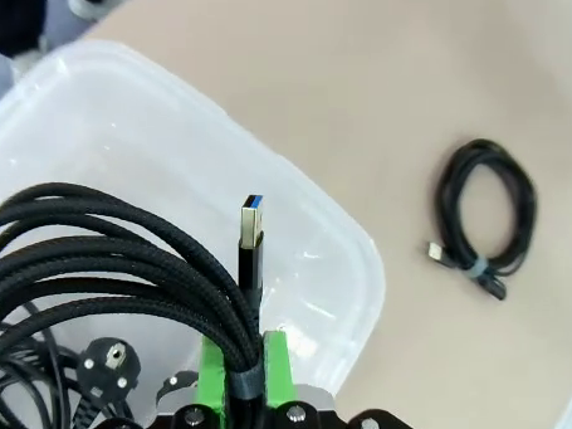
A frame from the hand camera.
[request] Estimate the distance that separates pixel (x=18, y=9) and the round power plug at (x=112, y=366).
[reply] I'd say 0.788 meters.
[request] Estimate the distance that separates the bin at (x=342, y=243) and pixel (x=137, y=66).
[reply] I'd say 0.133 meters.
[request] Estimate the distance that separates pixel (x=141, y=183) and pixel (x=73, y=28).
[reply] I'd say 1.088 meters.
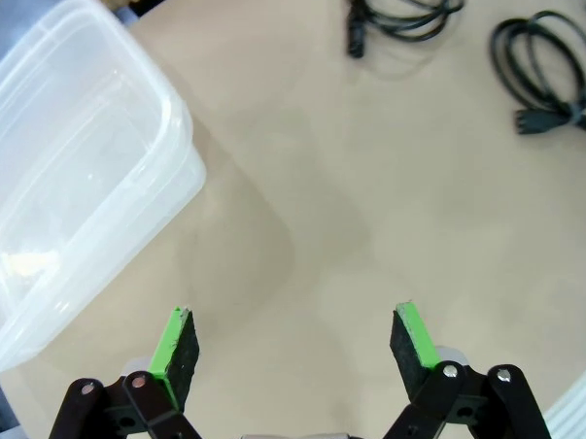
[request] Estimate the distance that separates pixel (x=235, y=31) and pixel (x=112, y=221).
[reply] I'd say 0.238 meters.
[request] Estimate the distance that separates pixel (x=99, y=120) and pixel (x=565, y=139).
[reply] I'd say 0.470 meters.
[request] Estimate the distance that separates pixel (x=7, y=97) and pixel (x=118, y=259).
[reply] I'd say 0.196 meters.
